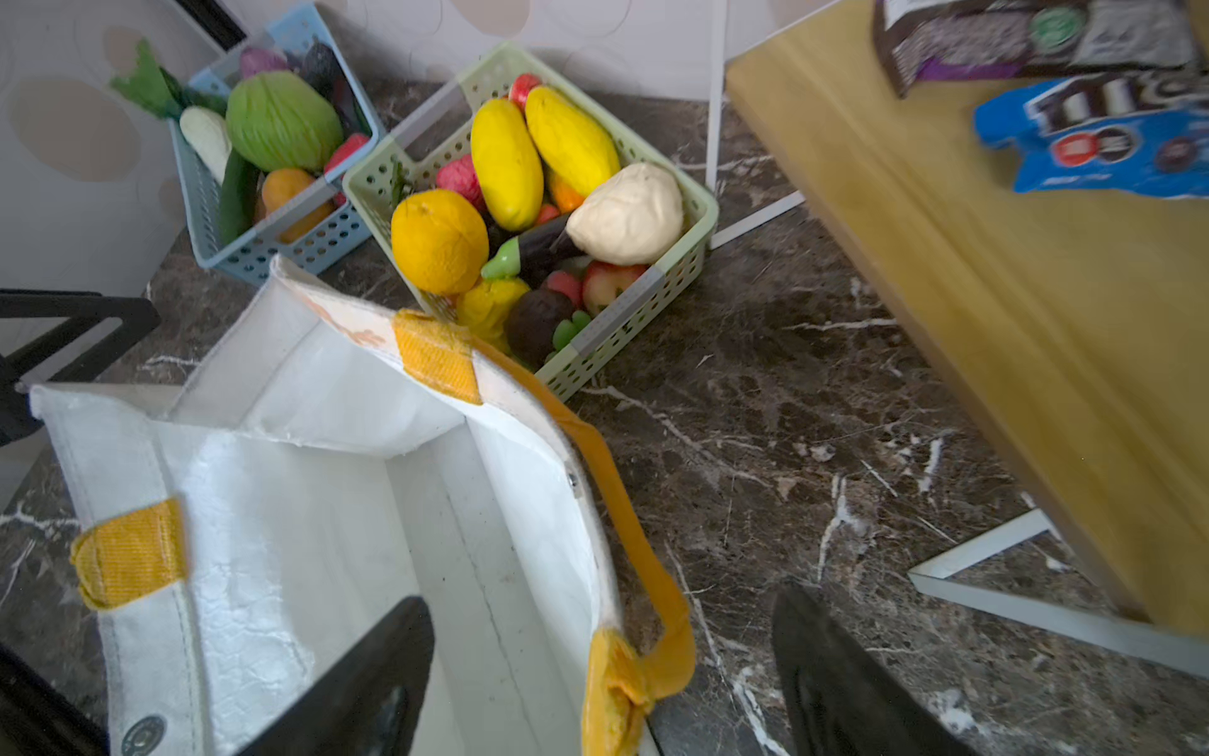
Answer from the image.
Q: how far the blue basket at (300, 29) from the pale white-green vegetable at (627, 224)
Answer in a sentence.
A: That's roughly 21.4 in.
Q: the blue basket at (300, 29) or the pale white-green vegetable at (627, 224) nearer to camera
Answer in a sentence.
A: The pale white-green vegetable sits closer.
Q: The pale white-green vegetable at (627, 224) width? Answer in a sentence.
A: It's about 3.1 in across.
